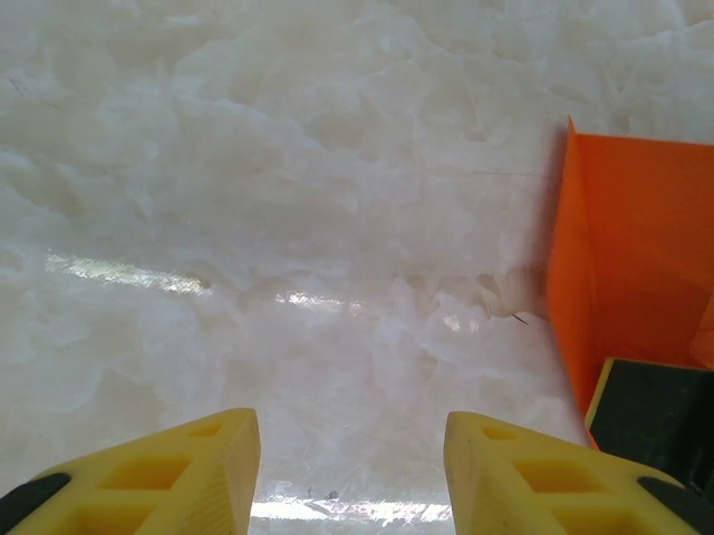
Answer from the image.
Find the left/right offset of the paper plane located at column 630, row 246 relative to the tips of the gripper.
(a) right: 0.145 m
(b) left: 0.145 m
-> a
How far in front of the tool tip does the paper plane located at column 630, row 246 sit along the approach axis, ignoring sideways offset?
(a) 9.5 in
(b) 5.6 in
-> b
